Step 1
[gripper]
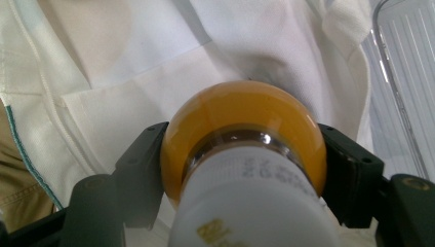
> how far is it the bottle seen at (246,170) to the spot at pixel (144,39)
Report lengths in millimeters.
It comes to 177 millimetres.
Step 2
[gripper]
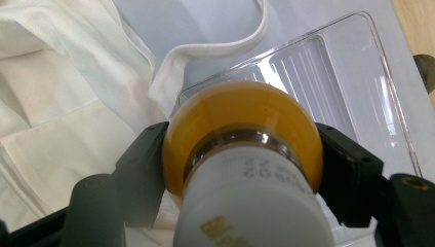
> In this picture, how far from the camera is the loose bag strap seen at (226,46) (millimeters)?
The camera is 191 millimetres from the loose bag strap seen at (226,46).
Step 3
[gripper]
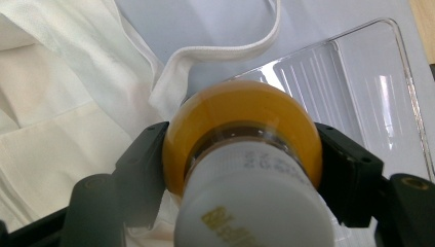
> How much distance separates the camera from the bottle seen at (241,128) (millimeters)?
Roughly 75 millimetres.
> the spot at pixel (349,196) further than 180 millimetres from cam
No
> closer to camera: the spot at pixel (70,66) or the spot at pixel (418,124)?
The spot at pixel (70,66) is closer to the camera.
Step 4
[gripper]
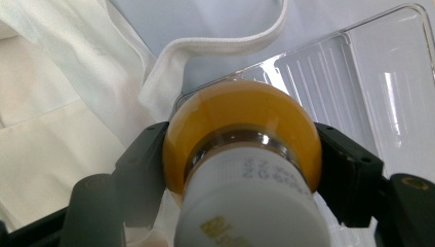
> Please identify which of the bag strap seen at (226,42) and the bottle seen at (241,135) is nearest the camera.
The bottle, I think.
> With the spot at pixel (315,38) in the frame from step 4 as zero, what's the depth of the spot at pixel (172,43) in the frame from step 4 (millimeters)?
Something like -52 millimetres.
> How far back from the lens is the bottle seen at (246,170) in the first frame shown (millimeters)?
About 56 millimetres.
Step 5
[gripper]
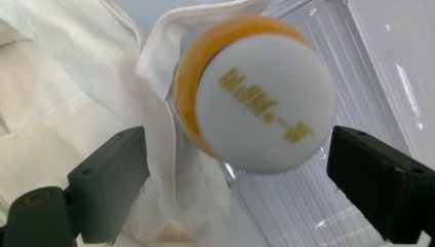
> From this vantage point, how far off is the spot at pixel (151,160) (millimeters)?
Roughly 155 millimetres from the viewpoint.
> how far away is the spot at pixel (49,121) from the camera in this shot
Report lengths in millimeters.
Depth: 228 millimetres.
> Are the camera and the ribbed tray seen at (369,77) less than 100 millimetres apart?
No
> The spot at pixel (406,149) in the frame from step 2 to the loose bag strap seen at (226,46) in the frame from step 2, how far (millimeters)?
Straight line: 240 millimetres.
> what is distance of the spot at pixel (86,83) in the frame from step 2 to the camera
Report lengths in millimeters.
Close to 257 millimetres.
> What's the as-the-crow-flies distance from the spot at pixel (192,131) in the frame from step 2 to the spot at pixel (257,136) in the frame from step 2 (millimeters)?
About 23 millimetres, straight-line.
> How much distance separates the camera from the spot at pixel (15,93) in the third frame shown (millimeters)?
I'd estimate 244 millimetres.
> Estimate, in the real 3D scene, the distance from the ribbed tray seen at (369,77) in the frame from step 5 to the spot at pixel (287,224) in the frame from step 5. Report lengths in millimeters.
I get 170 millimetres.
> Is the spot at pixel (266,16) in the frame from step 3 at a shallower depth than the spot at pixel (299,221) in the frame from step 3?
No
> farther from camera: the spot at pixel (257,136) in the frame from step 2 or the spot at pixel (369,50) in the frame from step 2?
Probably the spot at pixel (369,50) in the frame from step 2.
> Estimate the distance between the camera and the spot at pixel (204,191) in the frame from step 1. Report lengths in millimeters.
Its depth is about 54 millimetres.
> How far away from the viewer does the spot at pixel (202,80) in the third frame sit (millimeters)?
235 millimetres.
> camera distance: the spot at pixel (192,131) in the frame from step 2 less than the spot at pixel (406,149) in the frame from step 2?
Yes
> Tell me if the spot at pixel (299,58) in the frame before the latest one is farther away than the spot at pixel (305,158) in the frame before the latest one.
Yes
